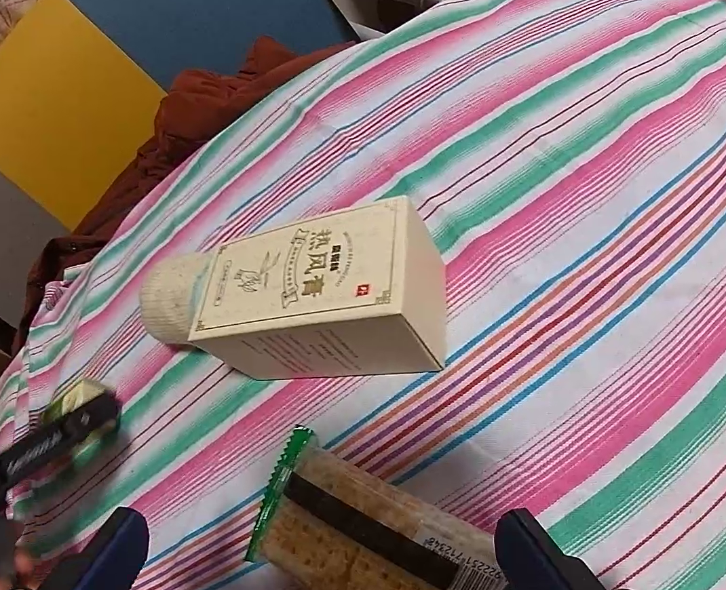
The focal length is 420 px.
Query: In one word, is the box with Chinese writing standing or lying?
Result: Lying
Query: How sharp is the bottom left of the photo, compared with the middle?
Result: Blurrier than the middle
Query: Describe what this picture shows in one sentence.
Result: A cream box with Chinese writing, a pale cylinder and a clear-wrapped pack of crackers rest on a multicoloured striped cloth, with dark gripper tips at the bottom edge.
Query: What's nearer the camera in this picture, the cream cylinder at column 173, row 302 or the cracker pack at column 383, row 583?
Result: cracker pack
